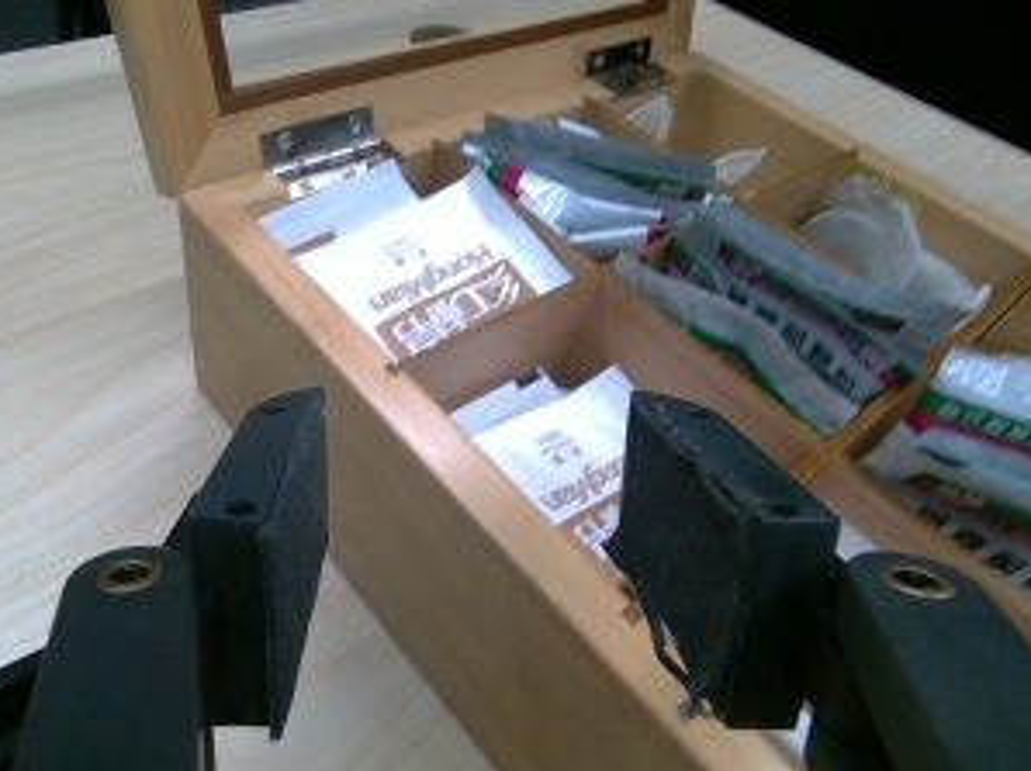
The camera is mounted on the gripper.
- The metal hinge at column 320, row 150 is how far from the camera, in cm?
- Approximately 21.5 centimetres.
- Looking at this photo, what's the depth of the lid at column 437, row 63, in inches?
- Approximately 9.2 inches.
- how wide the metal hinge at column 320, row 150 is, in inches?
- Approximately 0.7 inches.
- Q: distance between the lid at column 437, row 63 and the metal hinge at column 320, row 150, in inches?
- Approximately 2.0 inches.
